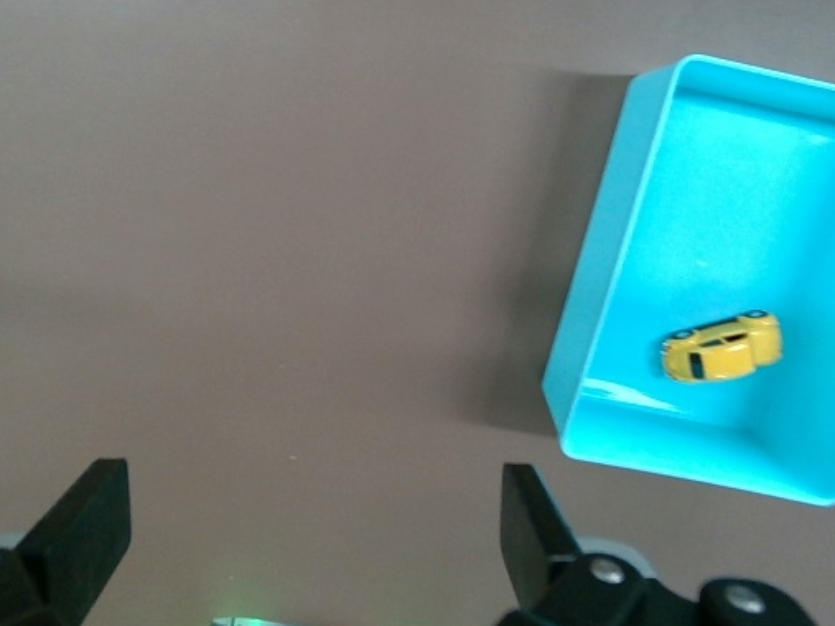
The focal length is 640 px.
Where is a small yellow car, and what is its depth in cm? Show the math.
Location: (730, 350)
Opposite edges: (664, 366), (779, 334)
Span in the image = sqrt((779 - 664)^2 + (366 - 334)^2) = 119 px
True span ≈ 10.5 cm
Depth = focal length * true span / span in the image = 640 * 10.5 / 119 = 56.5 cm
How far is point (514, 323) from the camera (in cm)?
59.3
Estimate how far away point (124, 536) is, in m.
0.146
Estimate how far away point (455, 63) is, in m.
0.542
